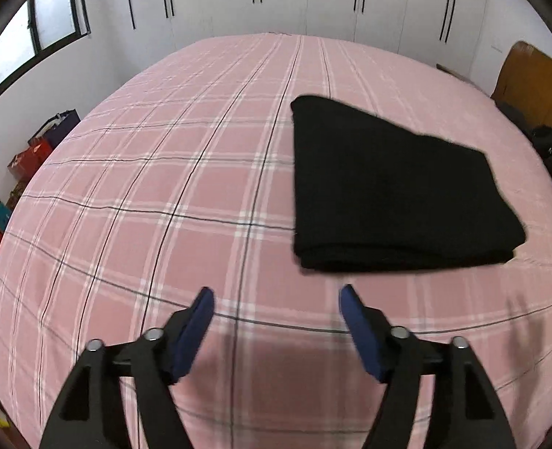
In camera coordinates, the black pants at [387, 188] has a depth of 176 mm.
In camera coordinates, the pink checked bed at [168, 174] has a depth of 225 mm.
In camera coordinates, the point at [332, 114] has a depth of 249 mm.
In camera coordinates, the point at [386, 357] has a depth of 66 mm.
